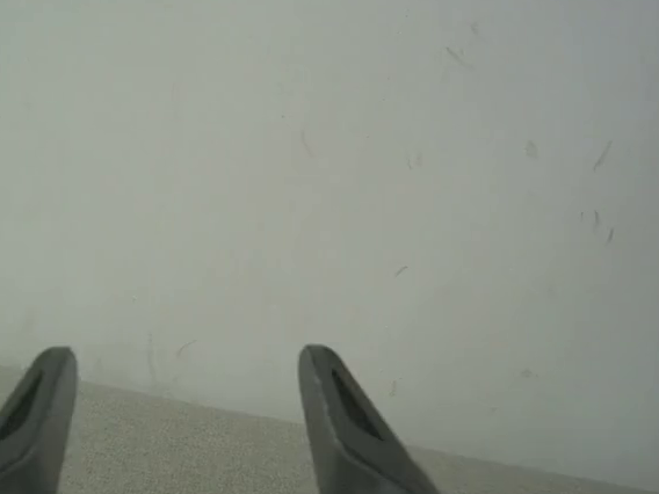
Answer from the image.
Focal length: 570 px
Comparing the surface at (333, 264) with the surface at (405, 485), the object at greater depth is the surface at (333, 264).
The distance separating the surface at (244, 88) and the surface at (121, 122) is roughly 117 mm.
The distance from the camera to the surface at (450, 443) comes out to 623 mm.
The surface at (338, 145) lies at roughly 532 mm from the camera.
